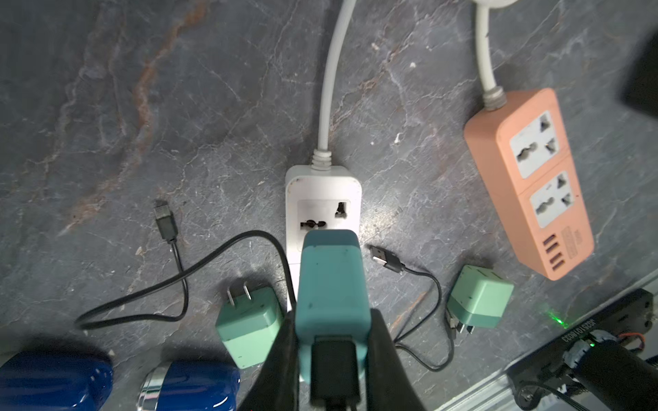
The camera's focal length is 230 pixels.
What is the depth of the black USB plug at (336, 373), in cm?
6.4
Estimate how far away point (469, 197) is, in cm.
19.9
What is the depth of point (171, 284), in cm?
17.1
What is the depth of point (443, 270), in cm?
21.7
